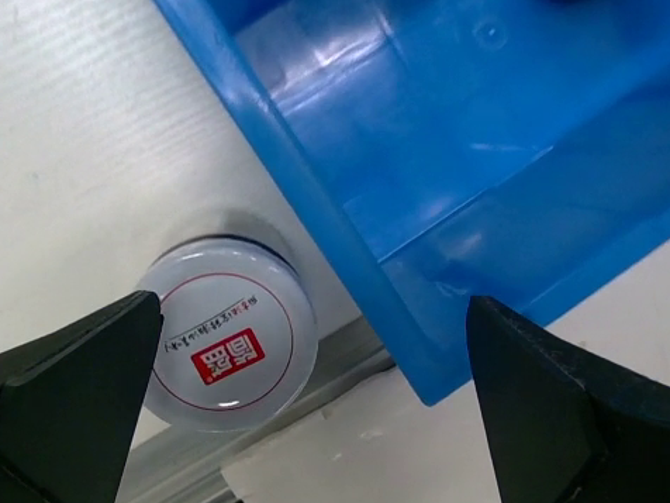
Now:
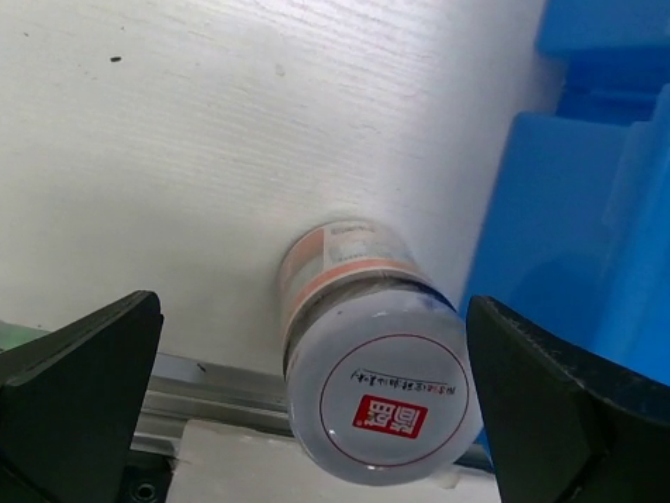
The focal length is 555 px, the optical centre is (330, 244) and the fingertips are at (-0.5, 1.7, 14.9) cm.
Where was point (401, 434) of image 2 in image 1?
[250, 362]
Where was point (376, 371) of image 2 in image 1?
[180, 332]
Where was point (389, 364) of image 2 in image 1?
[184, 320]
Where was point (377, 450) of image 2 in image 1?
[246, 388]
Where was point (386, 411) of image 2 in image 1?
[220, 355]
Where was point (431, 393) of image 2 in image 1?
[240, 314]
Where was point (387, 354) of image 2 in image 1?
[175, 314]
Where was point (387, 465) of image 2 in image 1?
[264, 395]
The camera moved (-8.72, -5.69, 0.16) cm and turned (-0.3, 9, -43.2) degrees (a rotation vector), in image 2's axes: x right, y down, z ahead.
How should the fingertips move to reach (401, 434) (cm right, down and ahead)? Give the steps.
Same point in image 1: (250, 362)
Lens distortion: small
With the camera's turn undone = (250, 362) rotated by (0.3, -9, 43.2) degrees = (105, 242)
Parallax in x = 105 - 401 = -296 px
Pixels from centre = 105 - 330 = -225 px
Depth = (focal length · move right - pixels from centre · move ahead) / parallax = (555 · (-8.72) - (-225) · 0.16) / (-296) = (-4839.6 - (-36)) / (-296) = -4803.6 / (-296) = 16.2 cm
Right of the camera = (x - centre x) · depth / focal length = (401 - 330) · 16.2 / 555 = 2.1 cm
Down from the camera = (y - centre y) · depth / focal length = (434 - 244) · 16.2 / 555 = 5.5 cm
Offset = (right, down, depth) - fingertips = (2.1, 5.5, 16.2) - (-0.5, 1.7, 14.9) = (2.6, 3.8, 1.3) cm
Between the fingers? no
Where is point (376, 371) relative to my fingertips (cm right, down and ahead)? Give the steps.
Same point in image 1: (180, 332)
Lens distortion: small
With the camera's turn undone = (180, 332) rotated by (0.3, -9, 43.2) degrees = (69, 168)
Parallax in x = 69 - 376 = -307 px
Pixels from centre = 69 - 330 = -261 px
Depth = (focal length · move right - pixels from centre · move ahead) / parallax = (555 · (-8.72) - (-261) · 0.16) / (-307) = (-4839.6 - (-41.76)) / (-307) = -4797.84 / (-307) = 15.6 cm
Right of the camera = (x - centre x) · depth / focal length = (376 - 330) · 15.6 / 555 = 1.3 cm
Down from the camera = (y - centre y) · depth / focal length = (371 - 244) · 15.6 / 555 = 3.6 cm
Offset = (right, down, depth) - fingertips = (1.3, 3.6, 15.6) - (-0.5, 1.7, 14.9) = (1.8, 1.9, 0.7) cm
Between the fingers? maybe
